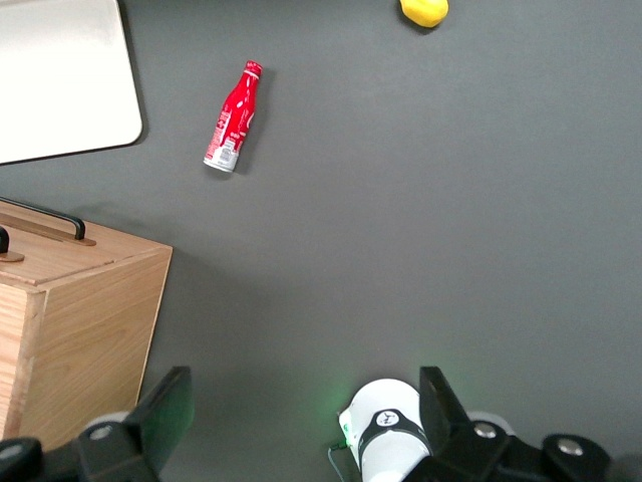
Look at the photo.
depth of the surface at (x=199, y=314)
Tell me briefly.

28.9 in or so.

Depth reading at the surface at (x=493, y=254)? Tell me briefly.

Looks like 27.8 in.

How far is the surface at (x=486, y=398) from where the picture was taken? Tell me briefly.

It's about 29.2 in away.

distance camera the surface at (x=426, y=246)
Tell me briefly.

It's 27.8 in away.

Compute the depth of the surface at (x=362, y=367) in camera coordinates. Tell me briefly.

Depth: 29.1 in.

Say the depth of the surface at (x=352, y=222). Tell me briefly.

27.7 in, roughly.

